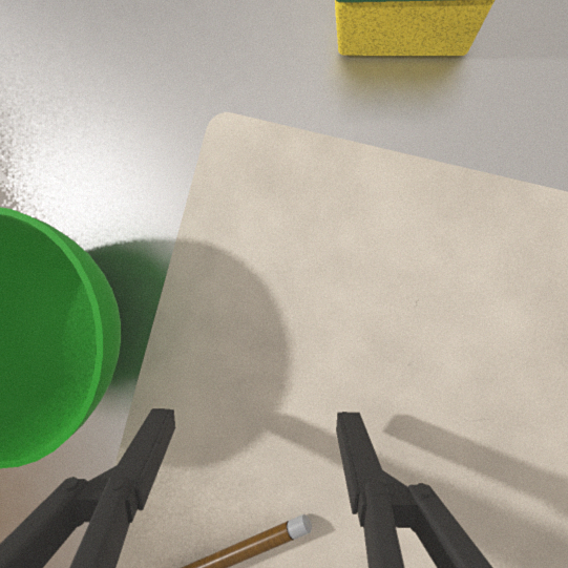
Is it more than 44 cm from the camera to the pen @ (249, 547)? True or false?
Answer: False
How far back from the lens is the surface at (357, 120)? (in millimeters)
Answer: Approximately 170 mm
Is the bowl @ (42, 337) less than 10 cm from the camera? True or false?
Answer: False
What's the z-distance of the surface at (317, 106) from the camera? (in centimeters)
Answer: Approximately 17.3 cm
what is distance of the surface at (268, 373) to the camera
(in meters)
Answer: Approximately 0.182 m
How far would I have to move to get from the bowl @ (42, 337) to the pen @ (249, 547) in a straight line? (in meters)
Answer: Approximately 0.153 m
